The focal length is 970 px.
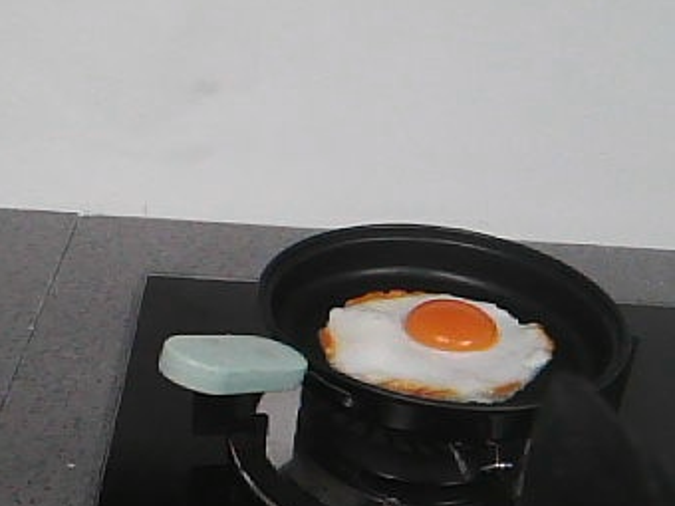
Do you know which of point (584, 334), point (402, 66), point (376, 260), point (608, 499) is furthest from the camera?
point (402, 66)

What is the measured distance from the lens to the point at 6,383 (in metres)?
0.513

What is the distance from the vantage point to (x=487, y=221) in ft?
2.469

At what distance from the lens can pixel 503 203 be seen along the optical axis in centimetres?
74.7

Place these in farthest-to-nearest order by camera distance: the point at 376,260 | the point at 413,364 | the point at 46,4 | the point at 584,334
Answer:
1. the point at 46,4
2. the point at 376,260
3. the point at 584,334
4. the point at 413,364

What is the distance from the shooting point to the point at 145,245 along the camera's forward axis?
2.233 ft

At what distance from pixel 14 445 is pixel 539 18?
1.462ft

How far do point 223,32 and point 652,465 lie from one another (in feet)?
2.003

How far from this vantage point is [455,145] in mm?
722

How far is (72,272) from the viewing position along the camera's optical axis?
633 mm

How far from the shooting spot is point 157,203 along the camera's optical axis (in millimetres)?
722

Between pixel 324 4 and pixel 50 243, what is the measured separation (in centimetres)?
25.1

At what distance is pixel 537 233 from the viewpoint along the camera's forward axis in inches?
29.96

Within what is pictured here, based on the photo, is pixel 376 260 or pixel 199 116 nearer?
pixel 376 260

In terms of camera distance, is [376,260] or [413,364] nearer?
[413,364]

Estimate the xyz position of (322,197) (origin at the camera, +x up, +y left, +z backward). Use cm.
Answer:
(4.2, 1.1, -73.1)

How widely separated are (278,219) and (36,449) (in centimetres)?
31.4

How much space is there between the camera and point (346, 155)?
28.24 inches

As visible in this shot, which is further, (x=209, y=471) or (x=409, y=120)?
(x=409, y=120)

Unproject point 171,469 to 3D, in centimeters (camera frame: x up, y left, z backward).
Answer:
(-10.4, 7.9, -46.0)

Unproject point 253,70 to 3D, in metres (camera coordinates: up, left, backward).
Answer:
(0.128, 0.059, -0.680)

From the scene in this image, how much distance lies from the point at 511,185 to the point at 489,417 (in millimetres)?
380

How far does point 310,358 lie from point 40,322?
235 millimetres
